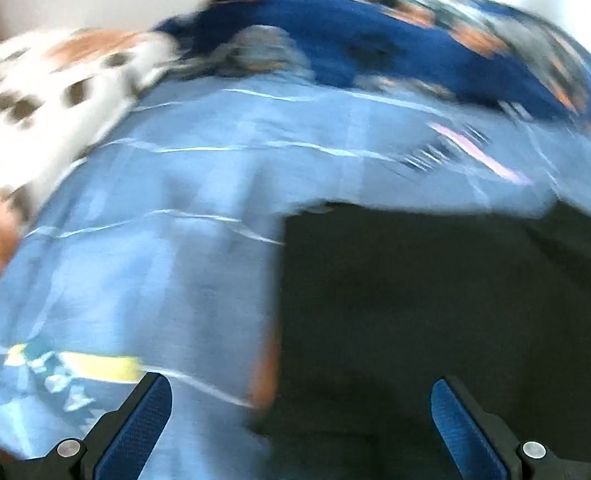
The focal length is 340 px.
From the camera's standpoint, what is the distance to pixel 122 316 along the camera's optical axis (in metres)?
0.214

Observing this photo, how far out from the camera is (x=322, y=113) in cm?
39.6

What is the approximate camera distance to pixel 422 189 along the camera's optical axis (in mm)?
305

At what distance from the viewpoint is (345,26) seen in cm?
40.7

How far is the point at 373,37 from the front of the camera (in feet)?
1.327

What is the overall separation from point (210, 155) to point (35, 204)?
0.691ft

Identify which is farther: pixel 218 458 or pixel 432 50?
pixel 432 50

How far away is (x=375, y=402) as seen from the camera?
0.164 meters

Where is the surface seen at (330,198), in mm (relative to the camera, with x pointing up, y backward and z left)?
(36, -296, -30)

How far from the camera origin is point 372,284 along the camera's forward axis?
20.5cm

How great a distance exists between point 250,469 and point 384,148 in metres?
0.318

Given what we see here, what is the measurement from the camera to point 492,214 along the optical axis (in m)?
0.247

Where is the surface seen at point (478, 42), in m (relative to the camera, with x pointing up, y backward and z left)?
(0.300, -0.389, -0.262)

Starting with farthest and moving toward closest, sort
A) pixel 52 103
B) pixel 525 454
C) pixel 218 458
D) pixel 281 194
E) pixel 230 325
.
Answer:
pixel 52 103, pixel 281 194, pixel 230 325, pixel 218 458, pixel 525 454

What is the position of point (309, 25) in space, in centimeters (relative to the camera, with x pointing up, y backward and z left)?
(30.3, -41.4, -1.8)

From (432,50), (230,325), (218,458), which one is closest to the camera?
(218,458)

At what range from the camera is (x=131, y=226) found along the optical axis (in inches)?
9.72

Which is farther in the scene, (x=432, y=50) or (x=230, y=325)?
(x=432, y=50)

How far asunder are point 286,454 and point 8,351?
23.9 centimetres

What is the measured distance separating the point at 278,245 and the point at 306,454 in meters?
0.128

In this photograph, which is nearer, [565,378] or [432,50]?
[565,378]

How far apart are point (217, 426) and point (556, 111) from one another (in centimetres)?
63.0

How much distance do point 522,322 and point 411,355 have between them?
0.293 feet
